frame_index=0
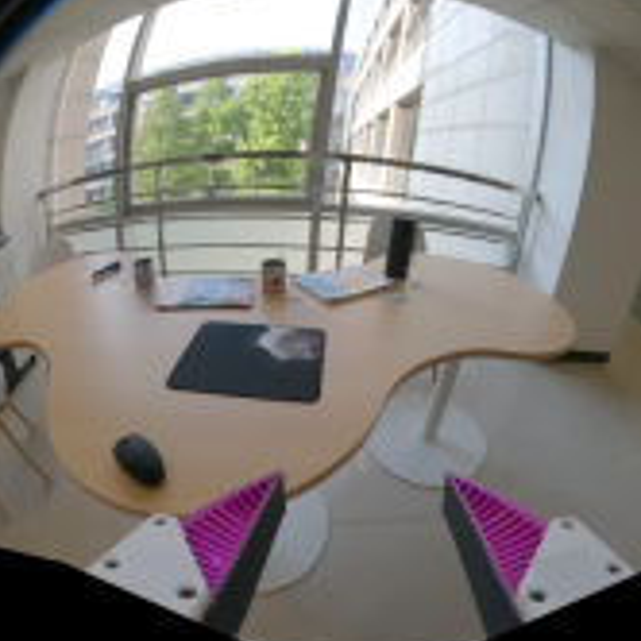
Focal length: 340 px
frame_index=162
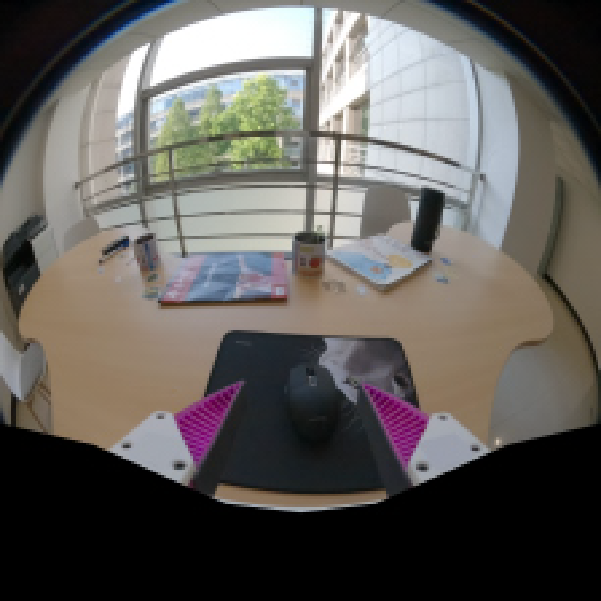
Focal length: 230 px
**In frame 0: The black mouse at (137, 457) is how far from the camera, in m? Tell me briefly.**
About 0.40 m from the camera.

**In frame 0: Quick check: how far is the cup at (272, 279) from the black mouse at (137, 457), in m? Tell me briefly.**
Estimated: 0.63 m.

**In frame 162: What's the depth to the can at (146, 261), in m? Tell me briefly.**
0.53 m or so.

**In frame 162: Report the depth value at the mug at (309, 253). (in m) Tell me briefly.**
0.50 m, roughly.

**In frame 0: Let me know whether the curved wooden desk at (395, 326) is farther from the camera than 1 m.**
No.

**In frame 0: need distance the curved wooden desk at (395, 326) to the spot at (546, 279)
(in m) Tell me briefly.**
1.78 m or so.

